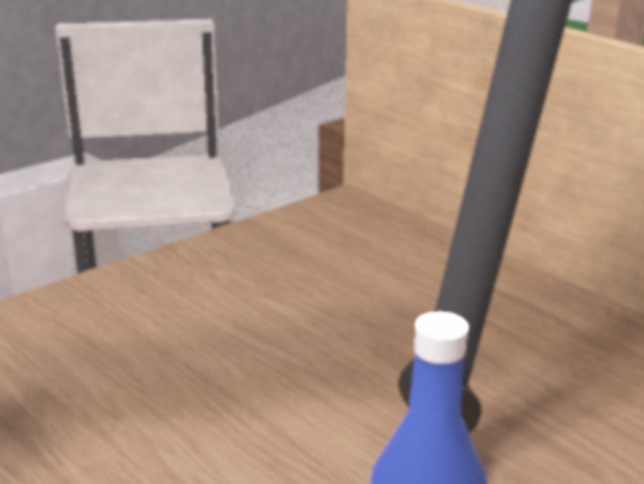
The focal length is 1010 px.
Query: Which has the larger depth value, the spot at x=181, y=217 or the spot at x=306, y=373?
A) the spot at x=181, y=217
B) the spot at x=306, y=373
Result: A
Query: The spot at x=238, y=401 — depth?
A) 222.9cm
B) 104.3cm
C) 48.8cm
Result: B
Query: So how far away from us is the spot at x=545, y=373 in this picture?
A) 75.0cm
B) 160.2cm
C) 109.7cm
Result: C
Query: How far into the scene is the spot at x=106, y=346, counting from the camera?
A) 437.8cm
B) 857.8cm
C) 114.0cm
D) 223.4cm
Result: C
Query: Which is at less depth: the spot at x=167, y=330 or the spot at x=411, y=92?
A) the spot at x=167, y=330
B) the spot at x=411, y=92
Result: A
